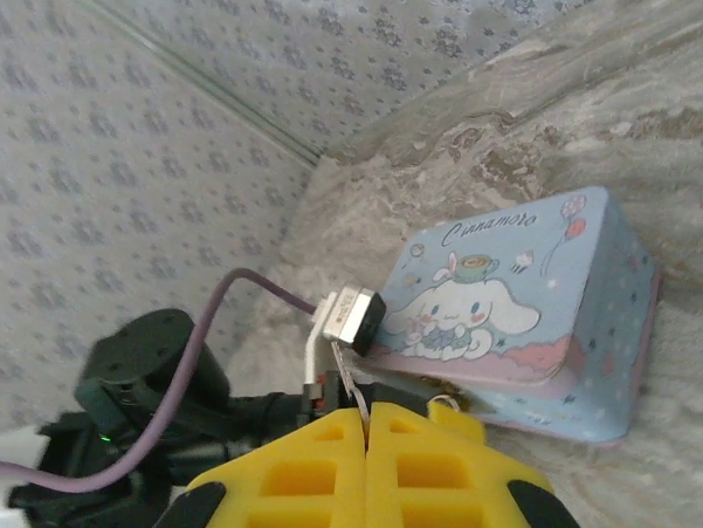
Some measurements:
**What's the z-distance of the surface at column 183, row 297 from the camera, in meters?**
0.813 meters, roughly.

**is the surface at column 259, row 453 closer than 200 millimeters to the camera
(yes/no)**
yes

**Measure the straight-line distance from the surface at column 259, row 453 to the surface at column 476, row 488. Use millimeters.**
It comes to 34 millimeters.

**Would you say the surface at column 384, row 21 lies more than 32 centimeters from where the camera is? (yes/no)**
yes

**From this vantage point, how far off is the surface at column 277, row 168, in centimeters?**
It's about 94.3 centimeters away.

